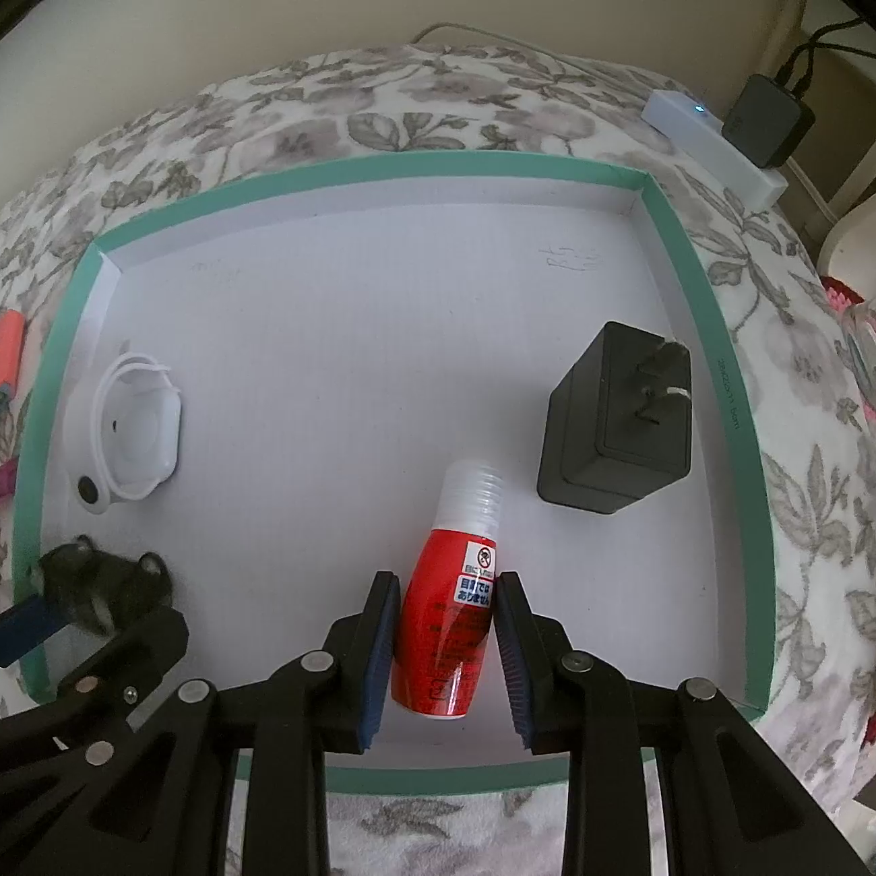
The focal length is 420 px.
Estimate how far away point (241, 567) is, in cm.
13.0
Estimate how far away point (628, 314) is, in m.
0.15
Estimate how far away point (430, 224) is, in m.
0.16
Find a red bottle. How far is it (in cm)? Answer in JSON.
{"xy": [443, 628], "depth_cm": 10.3}
